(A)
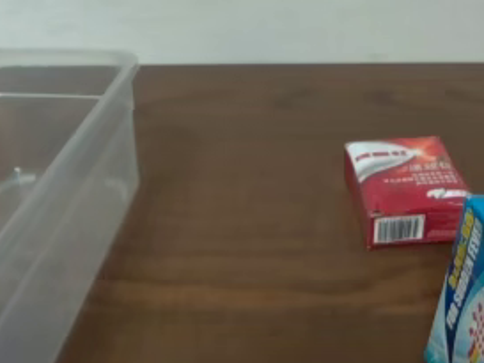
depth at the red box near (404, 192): 35.2 cm
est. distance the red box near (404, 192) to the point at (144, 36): 34.8 cm
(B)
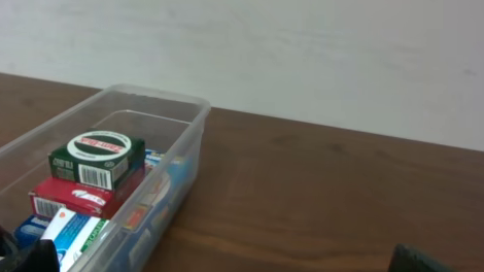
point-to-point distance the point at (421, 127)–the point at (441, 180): 12.0 cm
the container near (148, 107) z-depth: 39.7 cm
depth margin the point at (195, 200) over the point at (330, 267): 6.4 cm
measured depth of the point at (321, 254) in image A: 35.7 cm
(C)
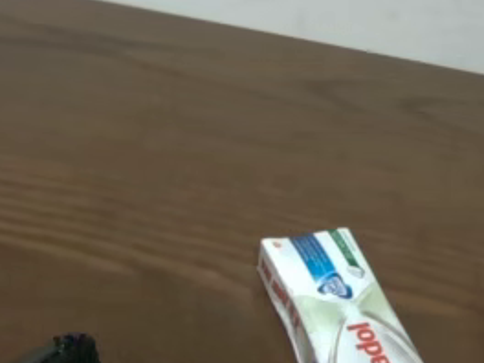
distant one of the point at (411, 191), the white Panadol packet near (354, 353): The point at (411, 191)
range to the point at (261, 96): 51.2 cm
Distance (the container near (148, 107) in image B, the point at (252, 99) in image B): 24.4 cm
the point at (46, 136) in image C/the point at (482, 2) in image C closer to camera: The point at (46, 136) in image C
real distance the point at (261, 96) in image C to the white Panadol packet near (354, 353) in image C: 29.2 cm
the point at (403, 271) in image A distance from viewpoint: 34.2 cm
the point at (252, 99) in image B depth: 60.1 cm
